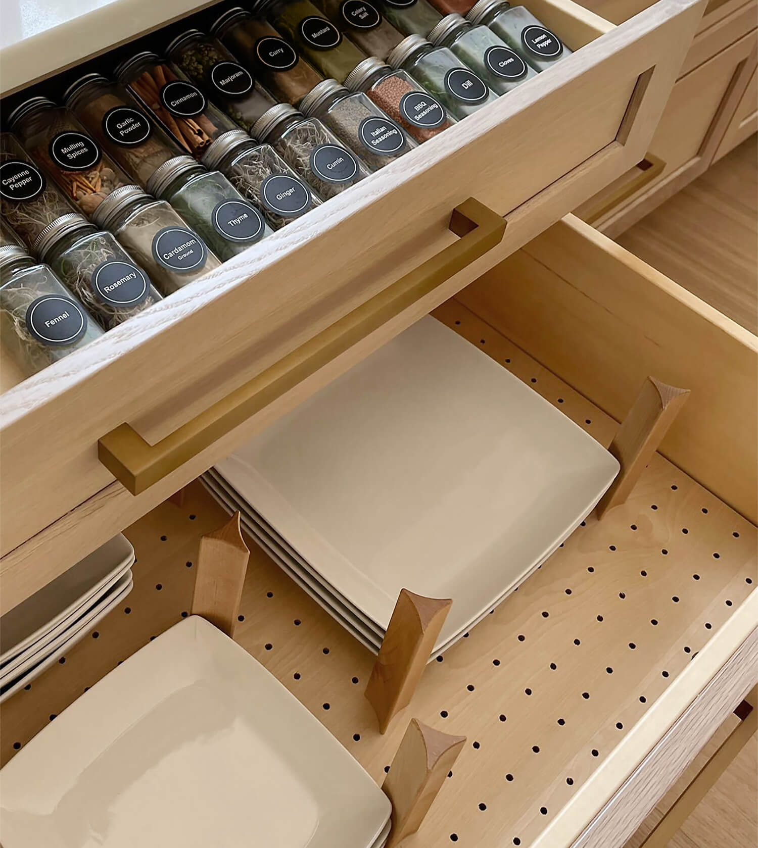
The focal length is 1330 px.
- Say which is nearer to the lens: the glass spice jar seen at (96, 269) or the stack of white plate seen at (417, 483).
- the glass spice jar
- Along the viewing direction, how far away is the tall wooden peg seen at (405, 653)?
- approx. 1.03 m
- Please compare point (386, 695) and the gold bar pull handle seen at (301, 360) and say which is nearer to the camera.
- the gold bar pull handle seen at (301, 360)
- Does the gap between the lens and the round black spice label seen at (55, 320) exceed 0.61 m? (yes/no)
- yes
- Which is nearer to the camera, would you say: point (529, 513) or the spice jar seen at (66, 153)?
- the spice jar seen at (66, 153)
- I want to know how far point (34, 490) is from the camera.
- approx. 0.83 m
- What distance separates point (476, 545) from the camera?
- approx. 1.21 m
